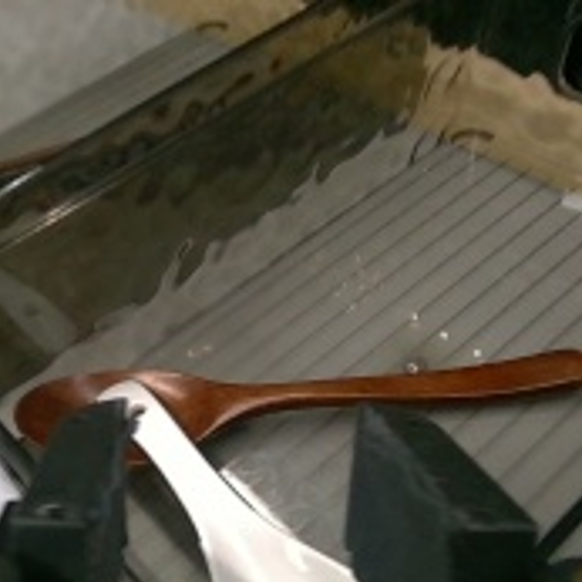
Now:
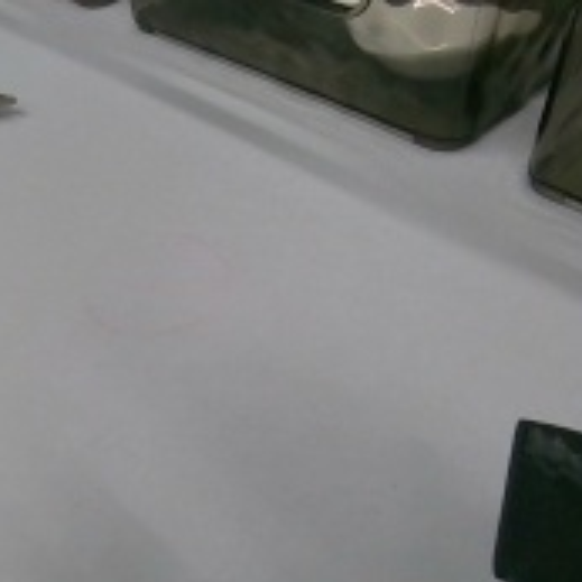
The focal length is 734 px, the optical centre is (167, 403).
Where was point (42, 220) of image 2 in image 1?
out of view
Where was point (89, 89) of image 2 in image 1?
out of view
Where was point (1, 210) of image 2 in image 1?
out of view
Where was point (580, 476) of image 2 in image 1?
on the gripper
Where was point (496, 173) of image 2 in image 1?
out of view
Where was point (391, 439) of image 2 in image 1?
out of view
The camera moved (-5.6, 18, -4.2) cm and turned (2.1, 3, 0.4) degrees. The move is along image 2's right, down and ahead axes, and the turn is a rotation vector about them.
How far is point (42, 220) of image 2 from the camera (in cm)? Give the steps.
Match in image 1: out of view, so can't triangulate
Estimated depth ≈ 21.5 cm
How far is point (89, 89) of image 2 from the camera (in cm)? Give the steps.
Match in image 1: out of view, so can't triangulate
Estimated depth ≈ 26.1 cm
